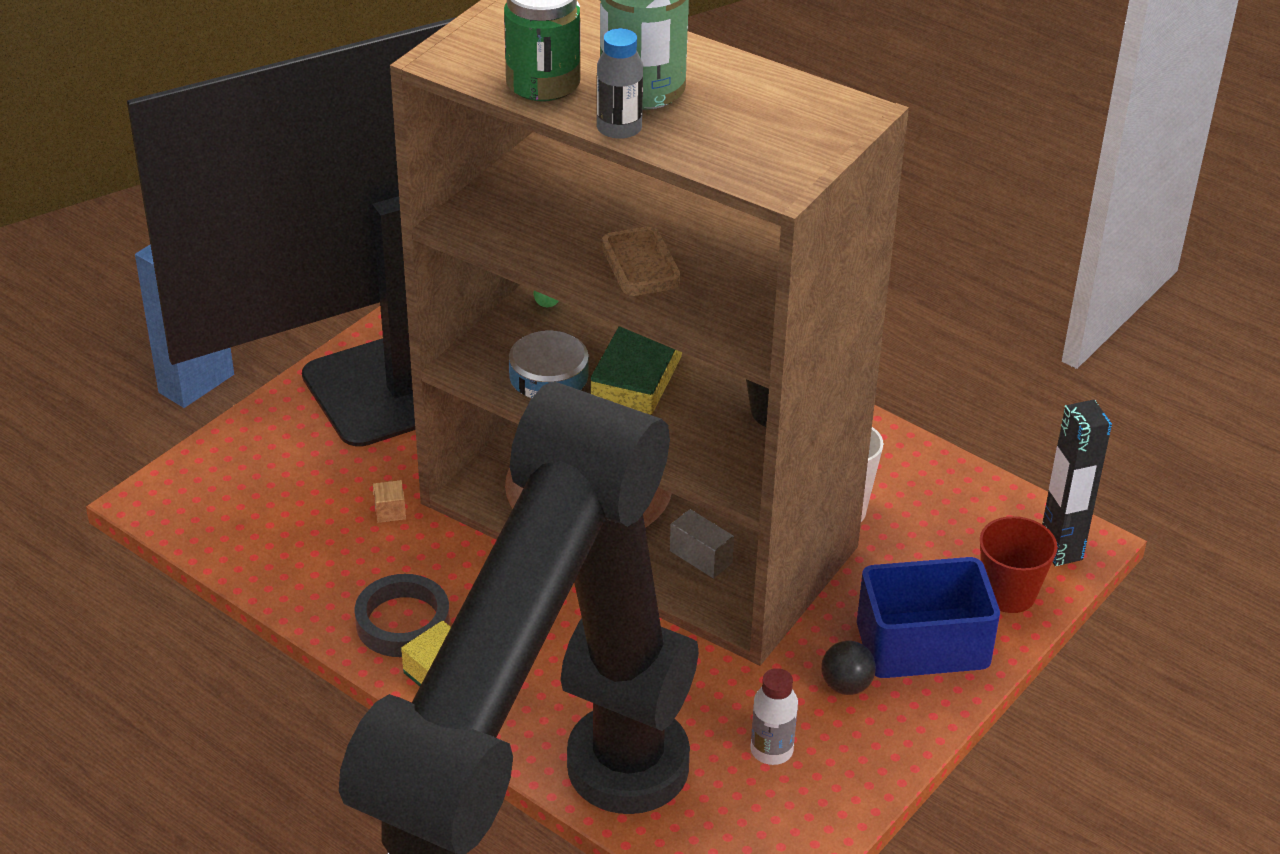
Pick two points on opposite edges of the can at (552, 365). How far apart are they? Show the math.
Physical size: about 8.3 cm
Edge pixels: (509, 365), (587, 365)
Size in pixels = 587 - 509 = 78 px
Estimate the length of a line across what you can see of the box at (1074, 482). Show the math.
Physical size: about 5.1 cm
Edge pixels: (1051, 478), (1098, 487)
Size in pixels = sqrt((1098 - 1051)^2 + (487 - 478)^2) = 48 px
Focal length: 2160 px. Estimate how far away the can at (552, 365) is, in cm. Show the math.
Depth = focal length * physical size / size in pixels = 2160 * 8.3 / 78 = 229.8 cm
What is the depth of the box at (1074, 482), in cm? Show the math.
Depth = focal length * physical size / size in pixels = 2160 * 5.1 / 48 = 229.5 cm
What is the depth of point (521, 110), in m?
2.037
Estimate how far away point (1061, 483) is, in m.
2.357
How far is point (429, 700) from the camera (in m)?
1.684
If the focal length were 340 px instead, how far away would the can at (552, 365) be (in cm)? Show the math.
Depth = focal length * physical size / size in pixels = 340 * 8.3 / 78 = 36.2 cm
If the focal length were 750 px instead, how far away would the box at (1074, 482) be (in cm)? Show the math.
Depth = focal length * physical size / size in pixels = 750 * 5.1 / 48 = 79.7 cm
